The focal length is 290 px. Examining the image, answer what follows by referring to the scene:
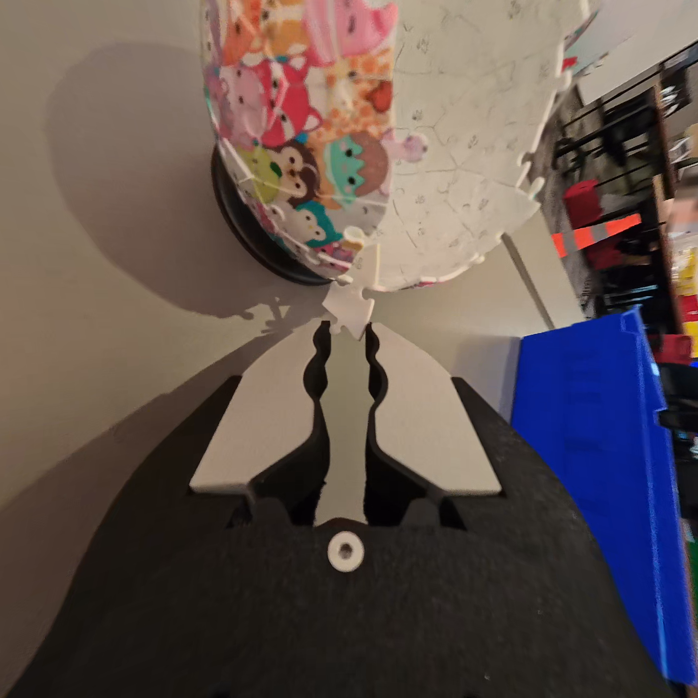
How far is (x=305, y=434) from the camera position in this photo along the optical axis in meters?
0.074

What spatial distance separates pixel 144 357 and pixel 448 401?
109 mm

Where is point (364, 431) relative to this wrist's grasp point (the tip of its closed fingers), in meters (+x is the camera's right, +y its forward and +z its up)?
(0.010, 0.034, -0.060)

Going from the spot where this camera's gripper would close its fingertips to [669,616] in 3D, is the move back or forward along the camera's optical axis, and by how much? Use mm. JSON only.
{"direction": "forward", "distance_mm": 147}

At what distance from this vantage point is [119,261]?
10.8cm

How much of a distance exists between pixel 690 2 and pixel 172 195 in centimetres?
648.9

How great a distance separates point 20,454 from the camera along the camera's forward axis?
87mm

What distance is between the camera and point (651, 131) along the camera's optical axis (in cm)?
288.9

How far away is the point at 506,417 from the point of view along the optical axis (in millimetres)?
308

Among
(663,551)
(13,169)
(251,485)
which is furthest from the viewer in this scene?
(663,551)

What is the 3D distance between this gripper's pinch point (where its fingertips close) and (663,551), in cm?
44.2

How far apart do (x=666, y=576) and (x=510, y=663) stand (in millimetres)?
451

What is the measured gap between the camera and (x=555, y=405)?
28.5cm

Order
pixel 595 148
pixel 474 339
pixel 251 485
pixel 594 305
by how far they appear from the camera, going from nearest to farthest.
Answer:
pixel 251 485
pixel 474 339
pixel 595 148
pixel 594 305

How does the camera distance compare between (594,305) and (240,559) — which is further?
(594,305)

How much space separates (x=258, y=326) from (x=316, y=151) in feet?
0.287

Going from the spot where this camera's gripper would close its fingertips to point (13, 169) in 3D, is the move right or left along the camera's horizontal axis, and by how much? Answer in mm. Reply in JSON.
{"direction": "left", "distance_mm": 106}

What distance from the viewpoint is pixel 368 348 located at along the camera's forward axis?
0.119 meters

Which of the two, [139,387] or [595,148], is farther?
[595,148]

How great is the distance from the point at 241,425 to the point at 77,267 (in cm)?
8.4

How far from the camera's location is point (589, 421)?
0.256m

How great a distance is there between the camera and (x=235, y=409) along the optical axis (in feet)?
0.265

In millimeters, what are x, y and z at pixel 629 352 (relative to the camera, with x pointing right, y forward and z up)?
(250, 262, -3)

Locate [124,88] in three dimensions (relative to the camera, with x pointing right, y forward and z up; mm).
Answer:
(-89, 115, 103)

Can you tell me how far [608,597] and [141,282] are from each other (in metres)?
0.152

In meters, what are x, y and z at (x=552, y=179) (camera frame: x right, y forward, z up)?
(2.286, 3.286, 1.903)

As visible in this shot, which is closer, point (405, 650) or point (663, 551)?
point (405, 650)
